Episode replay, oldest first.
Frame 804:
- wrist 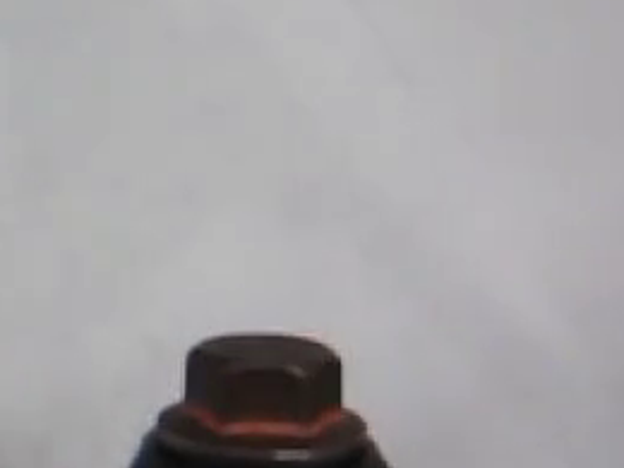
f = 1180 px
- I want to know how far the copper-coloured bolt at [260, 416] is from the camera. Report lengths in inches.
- 4.3 inches
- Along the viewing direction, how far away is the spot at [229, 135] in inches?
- 23.3 inches
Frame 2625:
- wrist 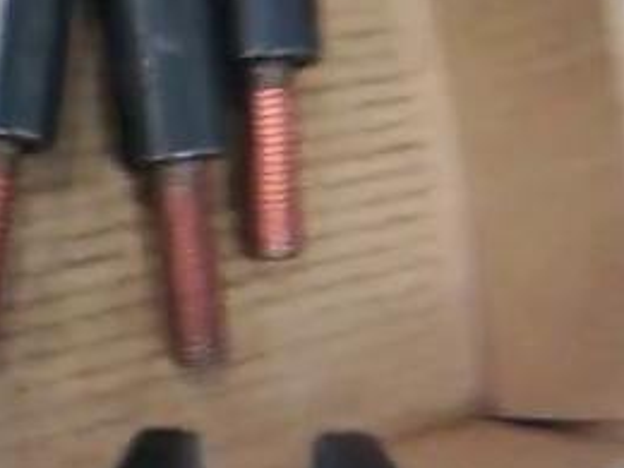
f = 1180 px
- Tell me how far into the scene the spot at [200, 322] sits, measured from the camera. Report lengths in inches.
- 8.1 inches
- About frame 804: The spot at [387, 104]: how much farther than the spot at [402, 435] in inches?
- 6.5 inches
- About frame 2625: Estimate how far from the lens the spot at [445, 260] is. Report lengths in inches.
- 9.2 inches
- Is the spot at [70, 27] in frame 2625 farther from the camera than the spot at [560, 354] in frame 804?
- no
